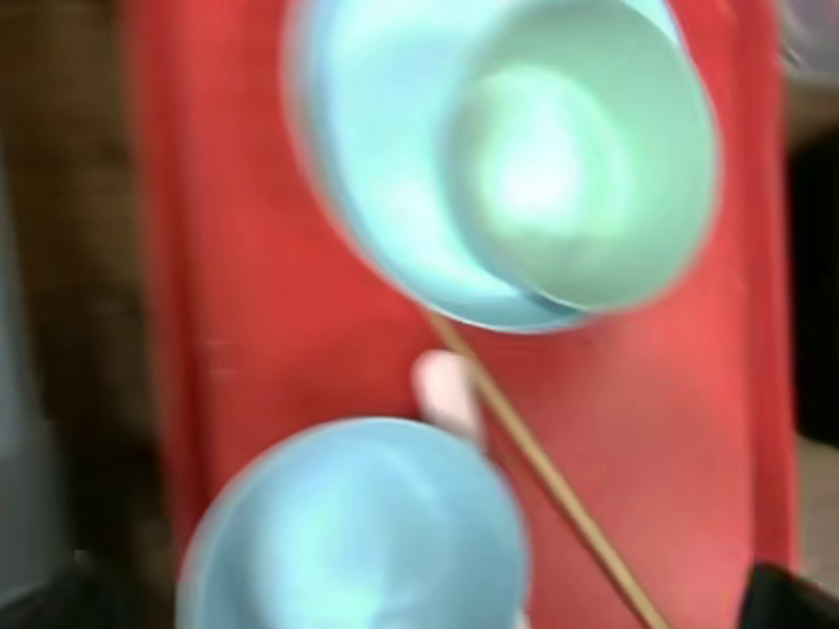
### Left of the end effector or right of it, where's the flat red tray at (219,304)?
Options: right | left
left

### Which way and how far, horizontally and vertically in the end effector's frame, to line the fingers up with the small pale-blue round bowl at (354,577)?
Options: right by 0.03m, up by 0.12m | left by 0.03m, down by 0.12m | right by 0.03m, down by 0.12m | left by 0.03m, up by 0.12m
left by 0.03m, down by 0.12m

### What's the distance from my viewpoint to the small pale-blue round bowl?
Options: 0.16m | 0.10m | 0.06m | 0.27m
0.27m

